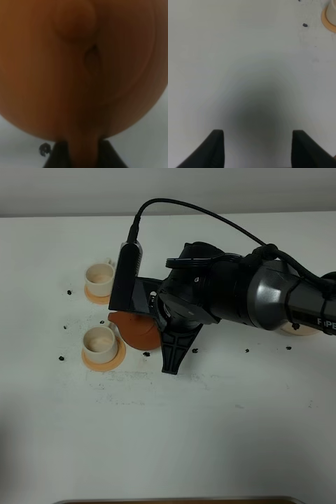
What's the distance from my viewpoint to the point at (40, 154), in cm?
20.5 centimeters

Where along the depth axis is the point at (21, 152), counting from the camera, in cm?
19.8 centimeters

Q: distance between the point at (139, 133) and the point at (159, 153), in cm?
3.4 centimeters

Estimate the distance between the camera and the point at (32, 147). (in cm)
20.1 centimeters

